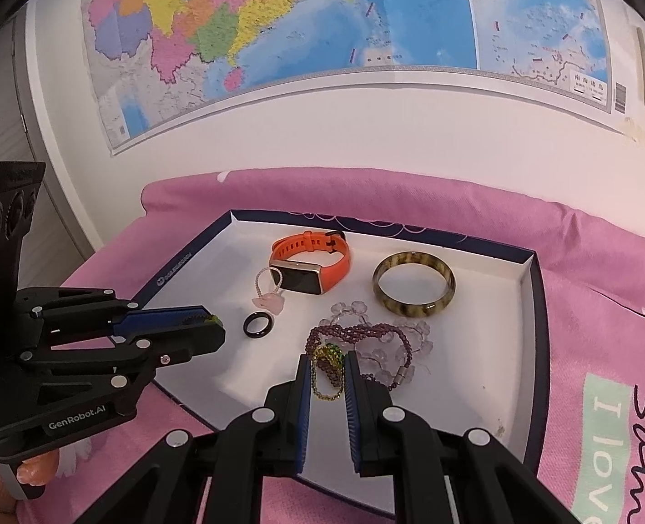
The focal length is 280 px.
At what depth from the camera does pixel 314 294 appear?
20.8 centimetres

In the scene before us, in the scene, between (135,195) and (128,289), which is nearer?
(128,289)

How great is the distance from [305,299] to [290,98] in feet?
0.751

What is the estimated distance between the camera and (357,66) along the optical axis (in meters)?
0.224

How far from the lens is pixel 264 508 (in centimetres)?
9.7

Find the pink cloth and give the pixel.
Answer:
(611, 343)

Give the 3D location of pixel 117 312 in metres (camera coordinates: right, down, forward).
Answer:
(-0.117, 0.025, 0.125)

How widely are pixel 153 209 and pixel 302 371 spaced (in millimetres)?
535

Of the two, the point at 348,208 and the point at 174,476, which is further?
the point at 348,208

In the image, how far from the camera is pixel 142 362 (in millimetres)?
97

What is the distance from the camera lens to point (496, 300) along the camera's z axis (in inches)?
6.79

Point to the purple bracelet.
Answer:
(360, 336)

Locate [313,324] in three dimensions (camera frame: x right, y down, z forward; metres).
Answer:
(-0.006, 0.043, 0.187)

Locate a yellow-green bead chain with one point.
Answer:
[327, 370]

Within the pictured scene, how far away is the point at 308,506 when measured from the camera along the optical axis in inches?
3.78

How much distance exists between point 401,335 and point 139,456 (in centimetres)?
19.0

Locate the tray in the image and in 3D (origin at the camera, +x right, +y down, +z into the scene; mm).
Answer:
[534,325], at (132, 35, 133)

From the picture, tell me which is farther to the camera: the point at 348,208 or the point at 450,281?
the point at 348,208

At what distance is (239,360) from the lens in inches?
6.82

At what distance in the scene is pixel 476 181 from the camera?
0.779ft

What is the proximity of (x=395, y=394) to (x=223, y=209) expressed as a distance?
351 millimetres
